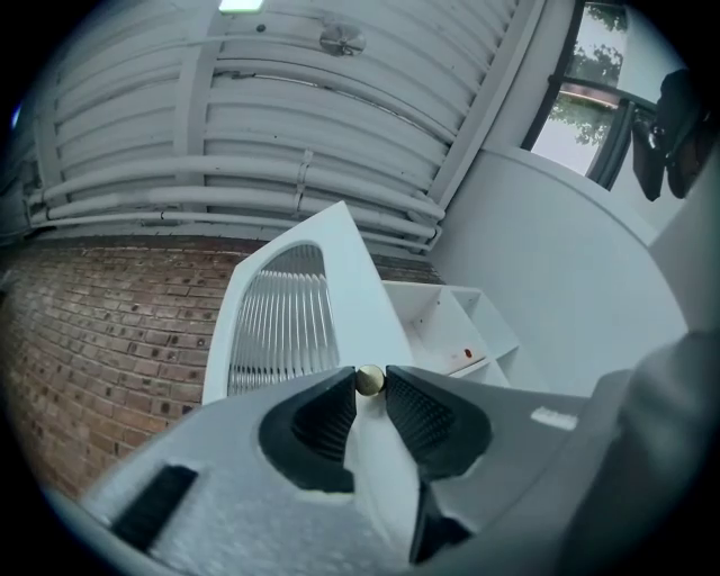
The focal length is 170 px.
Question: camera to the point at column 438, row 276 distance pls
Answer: About 1.377 meters from the camera.

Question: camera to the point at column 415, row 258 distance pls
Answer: About 1.463 meters from the camera.

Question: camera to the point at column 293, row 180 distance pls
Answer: About 0.744 meters from the camera.

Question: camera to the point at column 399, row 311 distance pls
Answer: About 0.658 meters from the camera.

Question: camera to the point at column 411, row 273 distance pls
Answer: About 1.240 meters from the camera.

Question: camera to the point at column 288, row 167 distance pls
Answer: About 0.689 meters from the camera.

